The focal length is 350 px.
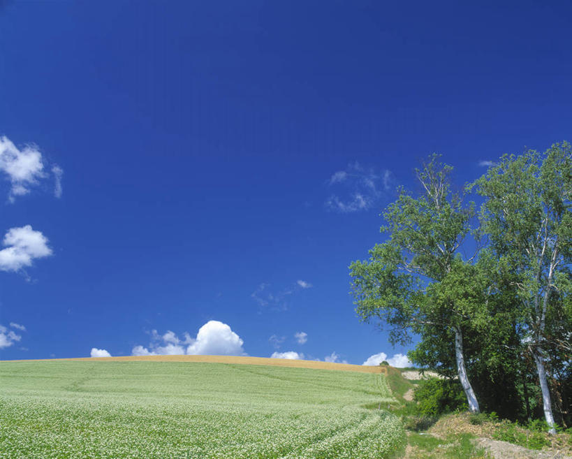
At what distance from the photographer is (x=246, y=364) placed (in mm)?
74812

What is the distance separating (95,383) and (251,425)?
37.1 meters

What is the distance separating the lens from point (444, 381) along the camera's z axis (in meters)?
38.2

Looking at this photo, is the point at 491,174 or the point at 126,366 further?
the point at 126,366

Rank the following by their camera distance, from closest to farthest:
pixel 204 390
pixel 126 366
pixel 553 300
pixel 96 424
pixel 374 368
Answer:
1. pixel 96 424
2. pixel 553 300
3. pixel 204 390
4. pixel 126 366
5. pixel 374 368

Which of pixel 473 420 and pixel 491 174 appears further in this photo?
pixel 491 174

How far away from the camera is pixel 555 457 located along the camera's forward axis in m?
17.7

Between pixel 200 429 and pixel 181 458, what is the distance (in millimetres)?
6584

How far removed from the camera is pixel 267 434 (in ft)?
68.7

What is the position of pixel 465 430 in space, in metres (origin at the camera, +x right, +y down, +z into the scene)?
(12.60, 14.07, 24.80)

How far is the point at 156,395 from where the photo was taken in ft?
132

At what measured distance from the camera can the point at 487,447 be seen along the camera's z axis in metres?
19.8

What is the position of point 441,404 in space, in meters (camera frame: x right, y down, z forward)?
(16.60, 18.68, 37.66)

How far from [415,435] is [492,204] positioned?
2011 cm

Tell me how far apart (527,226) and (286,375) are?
49097 millimetres

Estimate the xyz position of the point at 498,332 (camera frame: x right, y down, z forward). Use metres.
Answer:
(17.92, 8.67, 29.83)

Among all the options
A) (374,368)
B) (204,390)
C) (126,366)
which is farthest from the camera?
(374,368)

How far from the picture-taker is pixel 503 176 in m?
31.2

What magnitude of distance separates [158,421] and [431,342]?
2581 centimetres

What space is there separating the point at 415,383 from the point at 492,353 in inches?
1581

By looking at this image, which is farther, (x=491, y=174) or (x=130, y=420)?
(x=491, y=174)

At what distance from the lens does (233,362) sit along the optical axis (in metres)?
78.2

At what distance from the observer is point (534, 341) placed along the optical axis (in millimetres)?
27078
